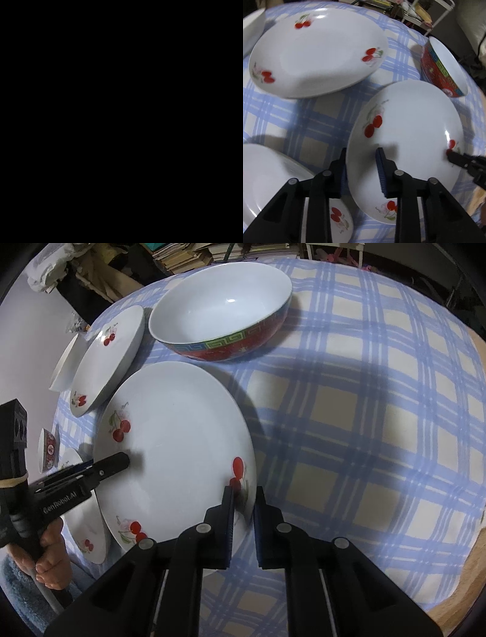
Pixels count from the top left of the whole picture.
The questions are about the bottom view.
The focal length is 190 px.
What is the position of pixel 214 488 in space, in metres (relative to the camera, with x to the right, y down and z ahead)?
(-0.022, 0.034, 0.139)

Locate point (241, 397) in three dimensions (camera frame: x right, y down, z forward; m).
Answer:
(0.000, -0.035, 0.137)

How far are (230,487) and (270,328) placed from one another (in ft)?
0.346

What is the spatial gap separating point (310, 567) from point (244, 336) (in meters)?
0.119

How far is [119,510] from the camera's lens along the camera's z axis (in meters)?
0.161

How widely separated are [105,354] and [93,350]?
36 mm

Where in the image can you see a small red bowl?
[49,452]

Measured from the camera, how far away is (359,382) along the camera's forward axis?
106mm

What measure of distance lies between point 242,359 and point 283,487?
0.342 feet

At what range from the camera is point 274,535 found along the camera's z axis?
0.076m

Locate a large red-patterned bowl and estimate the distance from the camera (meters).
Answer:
[222,316], 0.155 meters

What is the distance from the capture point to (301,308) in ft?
0.431

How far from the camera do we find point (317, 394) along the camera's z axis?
4.60 inches

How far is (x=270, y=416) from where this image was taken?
127mm

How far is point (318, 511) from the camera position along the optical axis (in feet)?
0.363

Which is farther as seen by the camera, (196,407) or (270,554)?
(196,407)

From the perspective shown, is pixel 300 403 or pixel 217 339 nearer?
pixel 217 339

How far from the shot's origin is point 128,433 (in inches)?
6.84
